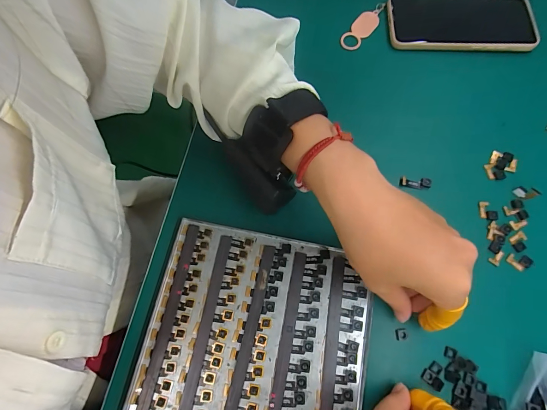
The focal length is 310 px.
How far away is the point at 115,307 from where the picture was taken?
30.1cm

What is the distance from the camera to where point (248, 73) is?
219 millimetres

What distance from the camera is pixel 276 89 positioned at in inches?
8.57

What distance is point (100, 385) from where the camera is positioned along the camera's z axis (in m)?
0.283

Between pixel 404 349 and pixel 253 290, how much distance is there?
0.136m

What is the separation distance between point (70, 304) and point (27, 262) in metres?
0.041

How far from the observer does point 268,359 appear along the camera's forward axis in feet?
0.836

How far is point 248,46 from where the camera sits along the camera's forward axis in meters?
0.220

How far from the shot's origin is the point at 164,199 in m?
0.454

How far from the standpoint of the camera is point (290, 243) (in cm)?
28.7

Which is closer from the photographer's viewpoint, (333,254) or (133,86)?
(133,86)

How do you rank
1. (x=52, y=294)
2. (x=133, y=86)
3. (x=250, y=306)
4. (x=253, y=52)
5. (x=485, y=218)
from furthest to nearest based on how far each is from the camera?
(x=485, y=218) → (x=250, y=306) → (x=133, y=86) → (x=253, y=52) → (x=52, y=294)

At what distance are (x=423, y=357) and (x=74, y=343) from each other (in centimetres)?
26.0

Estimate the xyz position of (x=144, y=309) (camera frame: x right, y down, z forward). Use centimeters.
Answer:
(-12.3, 10.1, 29.9)

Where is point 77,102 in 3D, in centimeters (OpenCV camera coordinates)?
(-13.1, -6.9, 21.4)

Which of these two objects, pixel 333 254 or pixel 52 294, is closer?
pixel 52 294

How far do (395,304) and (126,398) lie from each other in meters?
0.225

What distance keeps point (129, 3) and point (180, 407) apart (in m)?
0.288

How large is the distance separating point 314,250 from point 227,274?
81 mm

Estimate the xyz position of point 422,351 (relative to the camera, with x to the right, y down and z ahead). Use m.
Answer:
(0.124, 0.122, 0.258)

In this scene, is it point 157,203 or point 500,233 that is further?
point 157,203

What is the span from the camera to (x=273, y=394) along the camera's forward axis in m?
0.246

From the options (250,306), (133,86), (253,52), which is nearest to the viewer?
(253,52)
